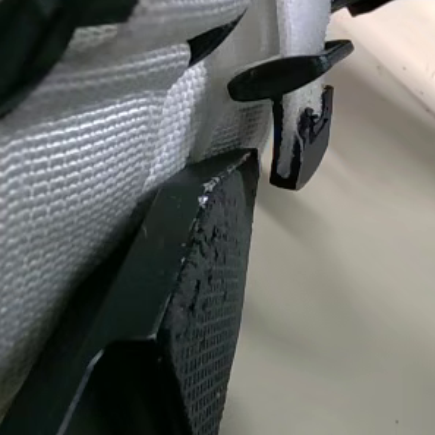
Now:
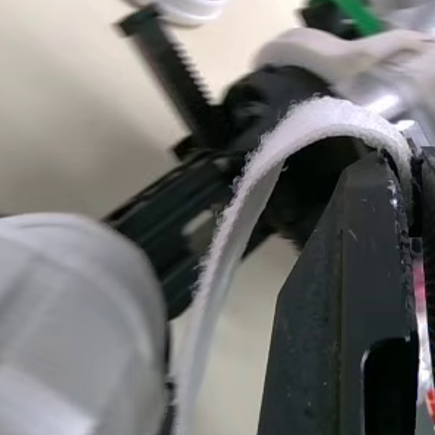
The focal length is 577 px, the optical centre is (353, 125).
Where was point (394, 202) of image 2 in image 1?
on the gripper
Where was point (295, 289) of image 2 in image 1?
on the gripper
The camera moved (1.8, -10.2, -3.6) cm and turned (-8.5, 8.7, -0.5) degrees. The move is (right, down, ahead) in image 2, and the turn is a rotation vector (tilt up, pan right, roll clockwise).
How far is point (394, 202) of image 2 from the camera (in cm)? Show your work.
Same point in image 1: it moves with the camera, so can't triangulate
Depth by eye ~ 7.6 cm
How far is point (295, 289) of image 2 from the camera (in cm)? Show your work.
Same point in image 1: it moves with the camera, so can't triangulate
Depth by eye ~ 6.6 cm
